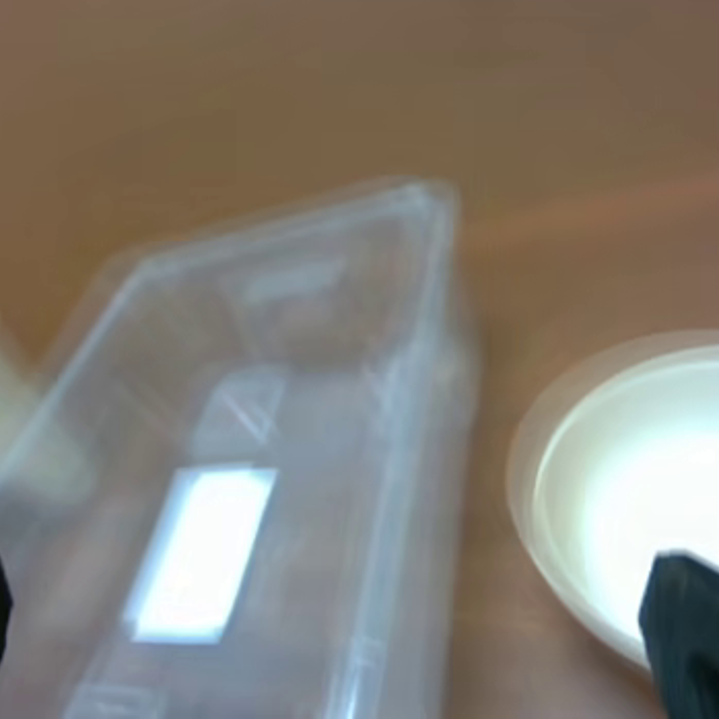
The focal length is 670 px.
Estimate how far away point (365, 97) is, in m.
0.602
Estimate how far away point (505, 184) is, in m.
0.622
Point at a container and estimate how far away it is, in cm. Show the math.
Position in the image: (231, 586)
Endpoints: (11, 450), (462, 450)
Apparent span = 462 - 11 = 451 px
Actual span: about 29.4 cm
Depth = focal length * actual span / apparent span = 670 * 29.4 / 451 = 43.7 cm
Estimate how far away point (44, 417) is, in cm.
45.5
